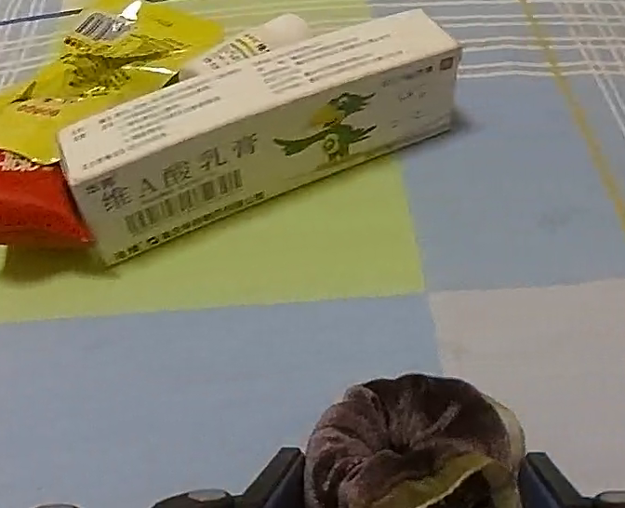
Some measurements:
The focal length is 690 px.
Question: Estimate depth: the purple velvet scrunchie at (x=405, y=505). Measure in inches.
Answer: Roughly 4.9 in from the viewpoint.

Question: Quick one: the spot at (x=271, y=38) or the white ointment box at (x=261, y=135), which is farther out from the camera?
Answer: The spot at (x=271, y=38) sits farther back.

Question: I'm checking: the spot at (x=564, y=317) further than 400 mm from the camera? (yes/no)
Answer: No.

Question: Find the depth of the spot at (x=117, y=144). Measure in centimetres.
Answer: Estimated at 18.6 cm.

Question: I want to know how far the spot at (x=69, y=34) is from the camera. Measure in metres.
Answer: 0.269 m.

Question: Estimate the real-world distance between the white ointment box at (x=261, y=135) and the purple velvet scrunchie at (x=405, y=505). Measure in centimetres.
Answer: Around 11.4 cm.

